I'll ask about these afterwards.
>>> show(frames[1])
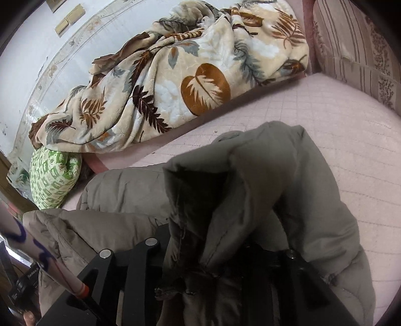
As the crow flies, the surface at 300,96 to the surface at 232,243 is 36.6 centimetres.
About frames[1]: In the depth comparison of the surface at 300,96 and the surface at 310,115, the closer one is the surface at 310,115.
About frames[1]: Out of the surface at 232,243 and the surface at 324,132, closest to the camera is the surface at 232,243.
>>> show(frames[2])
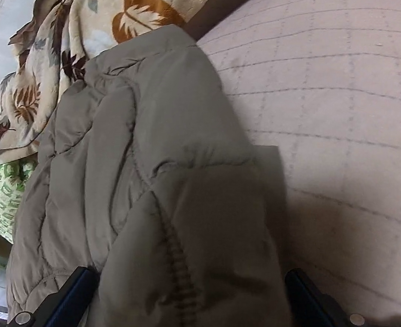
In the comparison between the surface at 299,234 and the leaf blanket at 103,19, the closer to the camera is the surface at 299,234.
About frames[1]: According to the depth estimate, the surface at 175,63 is 30.0 centimetres from the camera.
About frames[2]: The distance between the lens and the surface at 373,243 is 7.5 centimetres.
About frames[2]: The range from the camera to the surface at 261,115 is 15.7 centimetres.
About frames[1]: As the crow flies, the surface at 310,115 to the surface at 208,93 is 22.0 centimetres.
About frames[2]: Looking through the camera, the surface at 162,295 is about 7.2 centimetres away.
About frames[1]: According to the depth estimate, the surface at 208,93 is 30.8 centimetres from the camera.
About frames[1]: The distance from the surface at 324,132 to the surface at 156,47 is 43.8 centimetres.
